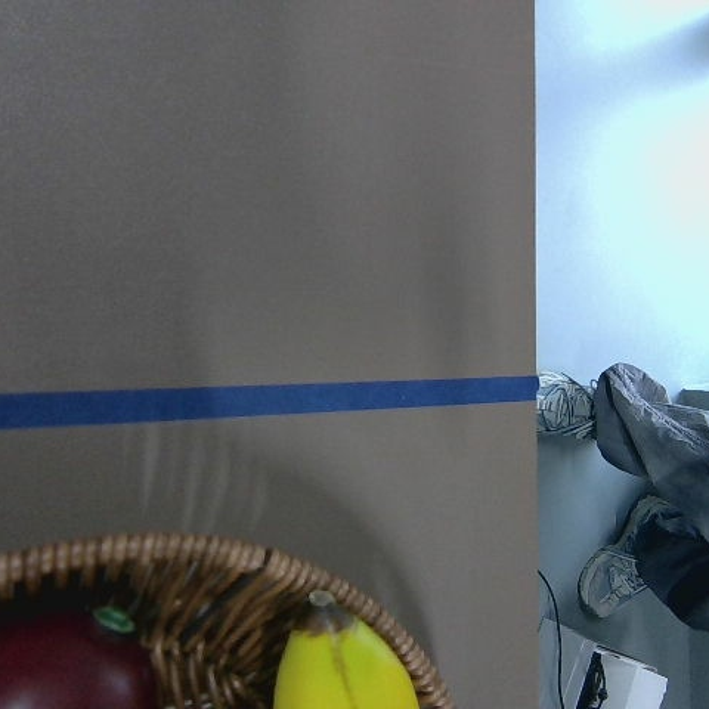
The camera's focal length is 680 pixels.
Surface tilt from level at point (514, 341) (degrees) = 0
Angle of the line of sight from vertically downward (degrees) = 23
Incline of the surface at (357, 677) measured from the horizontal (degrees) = 25
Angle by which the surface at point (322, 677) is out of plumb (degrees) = 53
